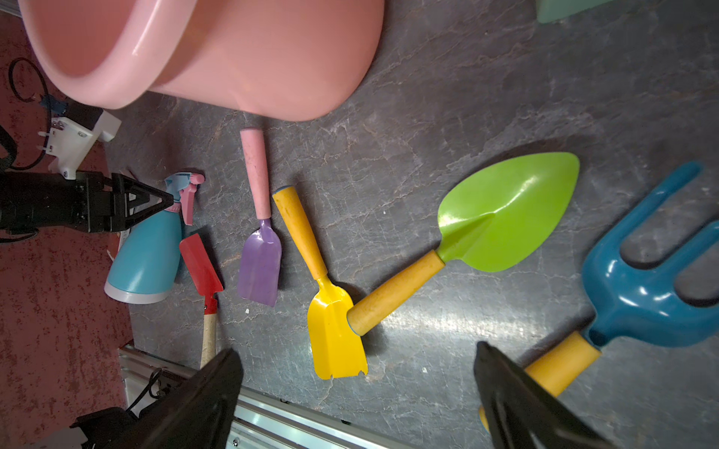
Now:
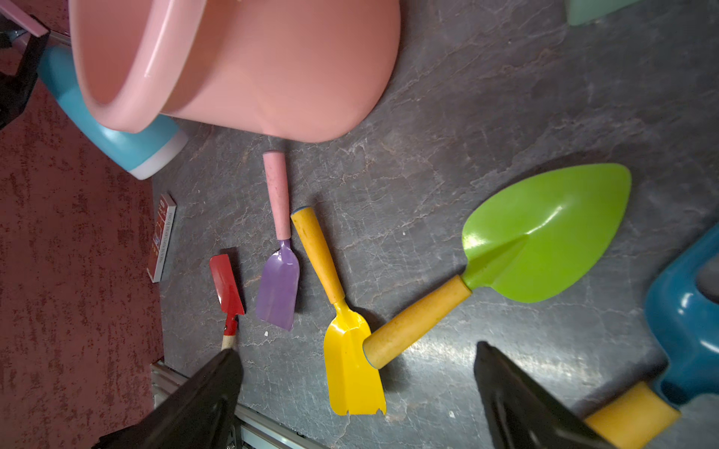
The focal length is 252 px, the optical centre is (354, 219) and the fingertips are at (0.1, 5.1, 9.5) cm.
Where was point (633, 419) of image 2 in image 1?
[567, 361]
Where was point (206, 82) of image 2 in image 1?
[193, 59]
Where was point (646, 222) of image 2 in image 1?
[588, 203]
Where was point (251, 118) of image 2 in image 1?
[227, 93]
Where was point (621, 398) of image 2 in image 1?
[560, 345]
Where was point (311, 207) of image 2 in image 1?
[293, 187]
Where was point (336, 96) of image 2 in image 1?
[320, 77]
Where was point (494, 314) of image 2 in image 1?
[463, 283]
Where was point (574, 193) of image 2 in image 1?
[534, 177]
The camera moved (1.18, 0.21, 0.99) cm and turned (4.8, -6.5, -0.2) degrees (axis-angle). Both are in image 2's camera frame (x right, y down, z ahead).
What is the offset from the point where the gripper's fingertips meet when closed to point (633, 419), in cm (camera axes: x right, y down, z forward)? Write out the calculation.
In image 1: (567, 361)
Lens distortion: small
Corrected for the turn = (567, 361) rotated by (-4.8, 6.5, 0.2) degrees = (636, 411)
Parallax in y = 411 − 419 = -8 px, too small to triangulate
Depth by eye ≈ 14.3 cm
Right of the camera ≈ 15.9 cm
Down from the camera ≈ 10.6 cm
Offset = (right, down, depth) − fingertips = (15.9, 10.6, 14.3) − (0.1, 5.1, 9.5) = (15.8, 5.5, 4.8) cm
Between the fingers? no
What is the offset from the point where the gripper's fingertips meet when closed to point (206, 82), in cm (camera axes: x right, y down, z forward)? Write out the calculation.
In image 1: (193, 59)
Lens distortion: small
Corrected for the turn = (193, 59) rotated by (-4.8, 6.5, 0.2) degrees = (237, 95)
Parallax in x = 237 − 206 = 31 px
Pixels from centre = 237 − 354 = -117 px
Depth = (focal length × move right − pixels from centre × move ahead) ÷ parallax = (252 × 1.18 − (-117) × 0.99) ÷ 31 = (297.36 − (-115.83)) ÷ 31 = 413.19 ÷ 31 = 13.3 cm
Right of the camera ≈ -7.9 cm
Down from the camera ≈ -6.8 cm
Offset = (right, down, depth) − fingertips = (-7.9, -6.8, 13.3) − (0.1, 5.1, 9.5) = (-8.0, -11.9, 3.8) cm
Between the fingers? no
